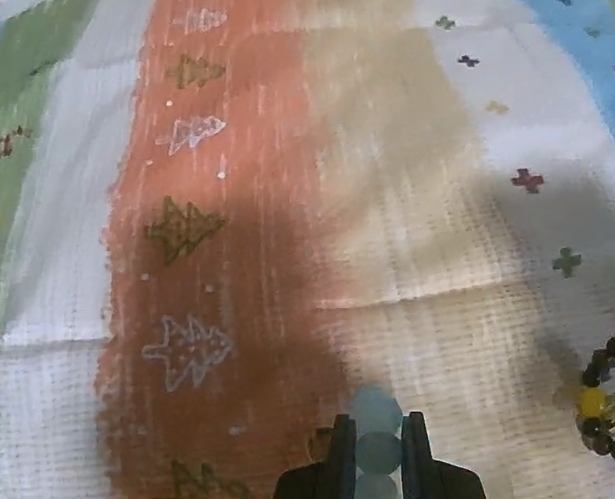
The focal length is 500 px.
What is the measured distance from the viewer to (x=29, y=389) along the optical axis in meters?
0.202

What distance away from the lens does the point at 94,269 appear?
0.776ft

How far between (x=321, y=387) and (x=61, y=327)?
13.0 centimetres

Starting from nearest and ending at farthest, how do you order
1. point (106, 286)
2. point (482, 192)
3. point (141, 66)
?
1. point (106, 286)
2. point (482, 192)
3. point (141, 66)

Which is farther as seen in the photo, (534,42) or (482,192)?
(534,42)

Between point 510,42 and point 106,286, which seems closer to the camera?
point 106,286

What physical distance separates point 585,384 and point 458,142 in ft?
0.506

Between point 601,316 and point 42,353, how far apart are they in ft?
0.900

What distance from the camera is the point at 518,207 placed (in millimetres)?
248

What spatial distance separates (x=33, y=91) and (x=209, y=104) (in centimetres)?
16.0

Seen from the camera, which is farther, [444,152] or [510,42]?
[510,42]

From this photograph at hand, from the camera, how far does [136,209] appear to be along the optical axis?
10.07 inches

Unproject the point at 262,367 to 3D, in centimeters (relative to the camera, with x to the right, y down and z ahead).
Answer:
(-2.0, 5.0, 20.8)

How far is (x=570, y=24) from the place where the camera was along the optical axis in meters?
0.358

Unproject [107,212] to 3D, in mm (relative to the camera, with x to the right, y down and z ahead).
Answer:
(-110, -23, 256)

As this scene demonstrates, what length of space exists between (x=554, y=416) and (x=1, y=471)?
25.6 centimetres

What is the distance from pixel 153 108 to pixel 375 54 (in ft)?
0.501

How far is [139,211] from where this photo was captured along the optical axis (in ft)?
0.838

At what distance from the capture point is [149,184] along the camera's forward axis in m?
0.265

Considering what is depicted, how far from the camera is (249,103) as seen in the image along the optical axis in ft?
0.981

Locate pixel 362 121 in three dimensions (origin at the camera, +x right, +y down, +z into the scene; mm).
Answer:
(31, -77, 287)

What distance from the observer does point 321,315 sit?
0.221 m

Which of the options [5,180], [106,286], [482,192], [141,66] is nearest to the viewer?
[106,286]
